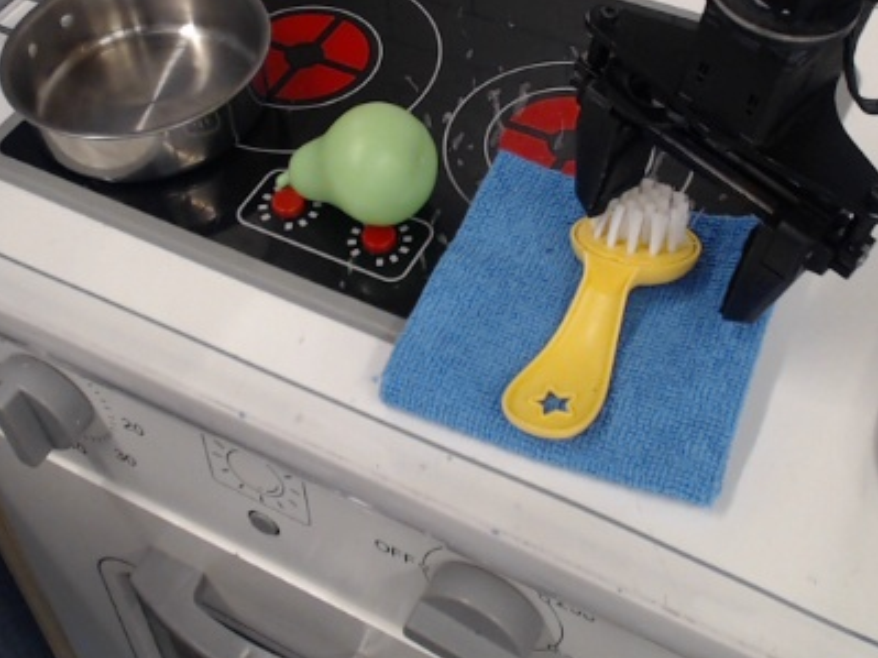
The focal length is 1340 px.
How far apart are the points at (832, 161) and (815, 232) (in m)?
0.020
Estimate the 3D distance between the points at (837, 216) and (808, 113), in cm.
3.0
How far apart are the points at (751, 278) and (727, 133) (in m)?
0.047
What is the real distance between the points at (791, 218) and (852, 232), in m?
0.017
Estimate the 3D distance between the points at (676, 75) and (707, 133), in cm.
2.0
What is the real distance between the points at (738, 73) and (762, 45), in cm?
1.3
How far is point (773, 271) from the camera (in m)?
0.375
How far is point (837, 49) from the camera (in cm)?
36.3
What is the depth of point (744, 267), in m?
0.383
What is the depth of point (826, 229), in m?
0.368
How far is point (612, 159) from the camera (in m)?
0.406
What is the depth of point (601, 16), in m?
0.389
